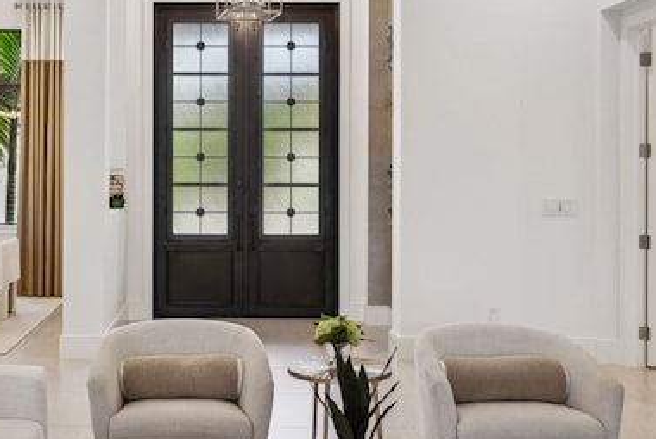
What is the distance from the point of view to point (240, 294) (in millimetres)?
8074

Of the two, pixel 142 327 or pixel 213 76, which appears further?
pixel 213 76

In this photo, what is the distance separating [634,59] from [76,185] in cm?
400

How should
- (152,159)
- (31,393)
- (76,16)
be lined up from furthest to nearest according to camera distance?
(152,159), (76,16), (31,393)

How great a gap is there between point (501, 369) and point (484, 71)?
3.04 m

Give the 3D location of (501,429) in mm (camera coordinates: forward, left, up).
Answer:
(3444, -652, -791)

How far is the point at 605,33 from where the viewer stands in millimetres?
6268

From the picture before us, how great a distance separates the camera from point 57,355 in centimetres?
627

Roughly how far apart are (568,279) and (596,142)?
3.22ft

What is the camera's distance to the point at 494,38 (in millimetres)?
6277

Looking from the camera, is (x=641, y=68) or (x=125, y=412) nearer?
(x=125, y=412)

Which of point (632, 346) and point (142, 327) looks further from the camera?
point (632, 346)

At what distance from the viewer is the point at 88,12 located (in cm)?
600

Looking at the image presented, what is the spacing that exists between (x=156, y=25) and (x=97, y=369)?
498cm

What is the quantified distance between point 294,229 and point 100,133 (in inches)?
98.1

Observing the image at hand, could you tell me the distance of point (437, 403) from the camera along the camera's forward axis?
3.45 meters

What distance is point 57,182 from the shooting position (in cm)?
885

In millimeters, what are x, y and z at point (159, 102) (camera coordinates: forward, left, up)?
(7803, 1528, 1057)

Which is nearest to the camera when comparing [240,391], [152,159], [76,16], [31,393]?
[31,393]

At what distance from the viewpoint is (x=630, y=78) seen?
20.5 ft

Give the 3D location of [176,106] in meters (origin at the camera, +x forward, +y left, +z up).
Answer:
(7.84, 1.37, 1.03)

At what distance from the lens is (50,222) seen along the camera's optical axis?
887 centimetres

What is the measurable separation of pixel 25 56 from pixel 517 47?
511cm
